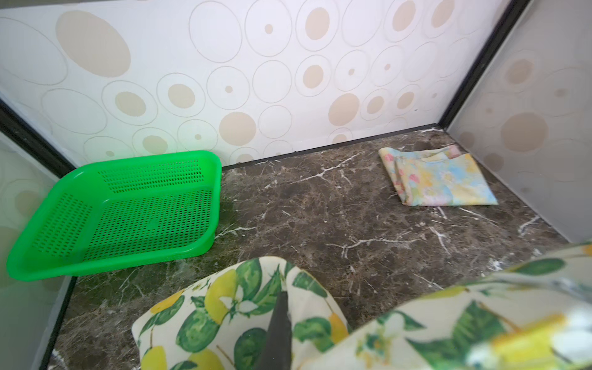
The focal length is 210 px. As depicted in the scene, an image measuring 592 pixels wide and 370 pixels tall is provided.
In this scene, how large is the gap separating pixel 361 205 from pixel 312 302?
1.668 ft

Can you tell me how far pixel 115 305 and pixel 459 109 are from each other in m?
1.120

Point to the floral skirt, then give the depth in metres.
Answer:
(440, 179), 0.591 metres

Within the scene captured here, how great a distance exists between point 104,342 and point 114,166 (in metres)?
0.356

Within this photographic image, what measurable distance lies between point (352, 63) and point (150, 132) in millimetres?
557

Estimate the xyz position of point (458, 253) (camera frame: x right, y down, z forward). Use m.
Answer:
(0.374, 0.148, 0.484)

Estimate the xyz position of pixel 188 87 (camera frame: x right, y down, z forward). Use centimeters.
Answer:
(-25.4, -21.3, 48.7)

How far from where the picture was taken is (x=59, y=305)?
41.3 cm

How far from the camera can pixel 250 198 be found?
573 millimetres

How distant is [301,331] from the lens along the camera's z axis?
0.235 ft

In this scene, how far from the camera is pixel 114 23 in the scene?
0.373 m

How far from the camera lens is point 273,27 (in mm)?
452

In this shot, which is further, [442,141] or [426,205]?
[442,141]

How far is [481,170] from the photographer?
64.2 centimetres

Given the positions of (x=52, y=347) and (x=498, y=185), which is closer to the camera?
(x=52, y=347)

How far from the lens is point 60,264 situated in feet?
1.422

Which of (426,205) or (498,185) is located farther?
(498,185)

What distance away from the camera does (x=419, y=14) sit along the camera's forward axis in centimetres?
51.7
